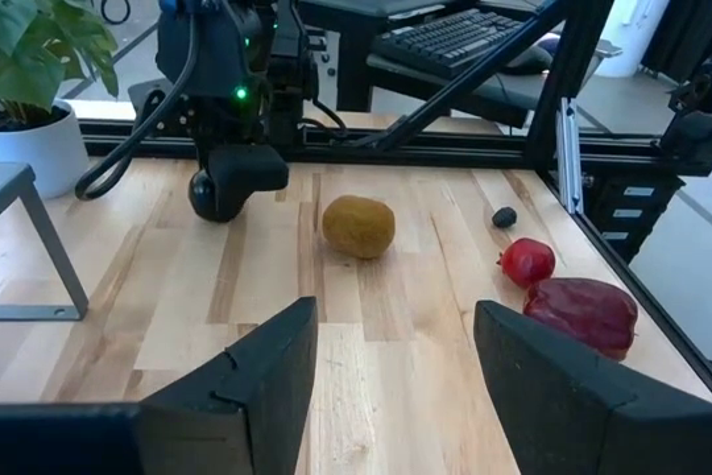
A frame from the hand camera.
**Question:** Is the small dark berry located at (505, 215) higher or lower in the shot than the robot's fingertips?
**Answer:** Higher

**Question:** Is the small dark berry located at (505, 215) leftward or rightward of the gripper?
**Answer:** Right

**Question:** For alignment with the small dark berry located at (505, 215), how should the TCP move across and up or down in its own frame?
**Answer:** Right by 6.2 inches, down by 3.3 inches

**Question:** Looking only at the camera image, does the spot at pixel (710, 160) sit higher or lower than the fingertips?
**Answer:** Higher

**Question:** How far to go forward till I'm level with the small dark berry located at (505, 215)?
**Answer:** 14.7 inches

